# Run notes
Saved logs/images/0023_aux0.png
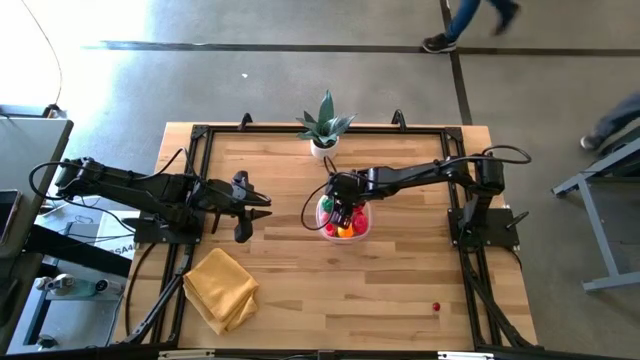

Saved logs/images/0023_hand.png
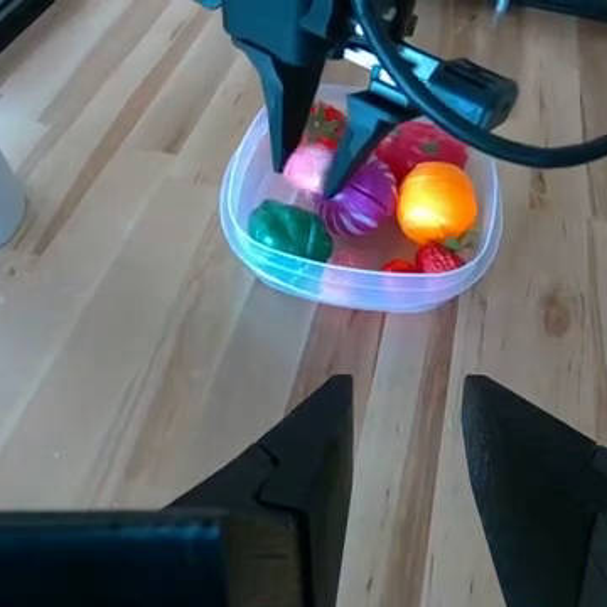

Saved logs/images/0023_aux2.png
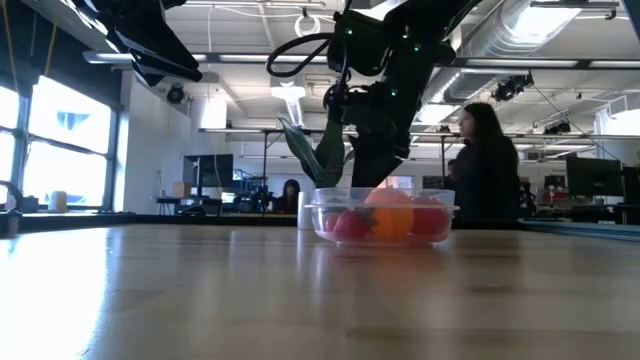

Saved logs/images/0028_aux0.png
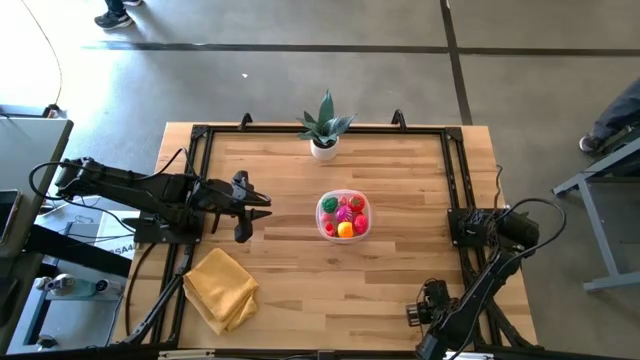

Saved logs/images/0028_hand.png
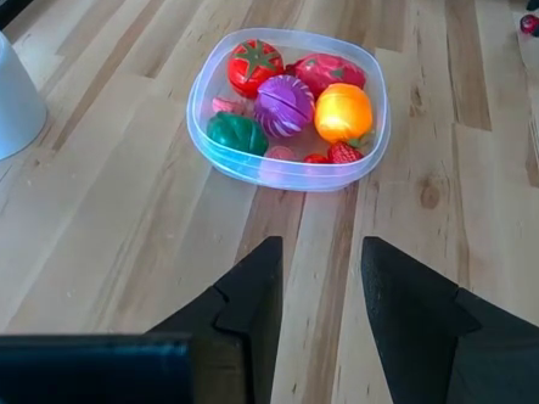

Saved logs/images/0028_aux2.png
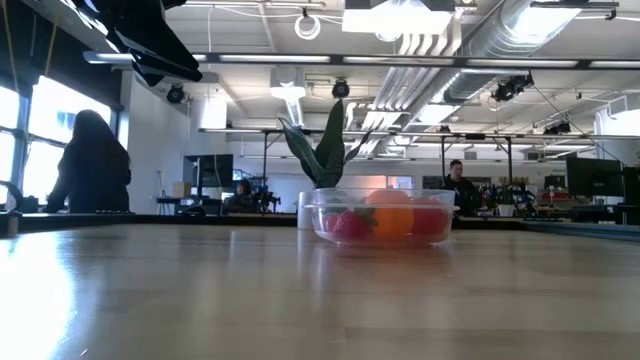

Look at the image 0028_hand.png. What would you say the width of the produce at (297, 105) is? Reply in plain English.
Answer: Roughly 0.05m.
